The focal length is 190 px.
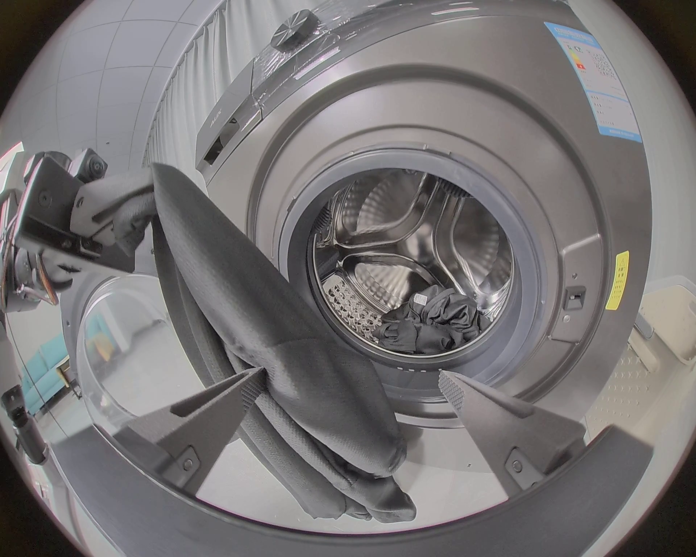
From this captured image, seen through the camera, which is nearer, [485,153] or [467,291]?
[485,153]

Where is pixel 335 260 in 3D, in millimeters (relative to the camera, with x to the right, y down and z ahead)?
(-41, -51, 546)

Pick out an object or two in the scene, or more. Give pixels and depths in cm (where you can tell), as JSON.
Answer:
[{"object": "drum", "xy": [432, 319], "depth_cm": 37.4}, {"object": "hanging garment", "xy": [291, 349]}]

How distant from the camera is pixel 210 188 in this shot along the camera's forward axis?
0.282 meters

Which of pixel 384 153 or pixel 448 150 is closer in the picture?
pixel 448 150

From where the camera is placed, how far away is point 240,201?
0.250m

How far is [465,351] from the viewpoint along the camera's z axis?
0.804 ft

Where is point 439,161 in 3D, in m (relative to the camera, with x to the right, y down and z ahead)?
(0.071, -0.091, 0.124)

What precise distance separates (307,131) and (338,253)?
15.66 inches

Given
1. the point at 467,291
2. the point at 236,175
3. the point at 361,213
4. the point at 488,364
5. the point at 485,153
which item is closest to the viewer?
the point at 485,153

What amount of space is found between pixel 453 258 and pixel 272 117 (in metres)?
0.430

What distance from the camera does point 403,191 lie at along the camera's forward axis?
1.367 ft

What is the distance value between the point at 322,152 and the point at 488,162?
0.507 feet

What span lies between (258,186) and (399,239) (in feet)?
1.103

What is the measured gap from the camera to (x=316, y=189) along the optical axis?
18.6 cm

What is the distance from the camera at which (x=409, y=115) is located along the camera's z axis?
0.400 ft

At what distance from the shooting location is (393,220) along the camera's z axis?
0.447 metres

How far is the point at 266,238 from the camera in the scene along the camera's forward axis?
0.265 m
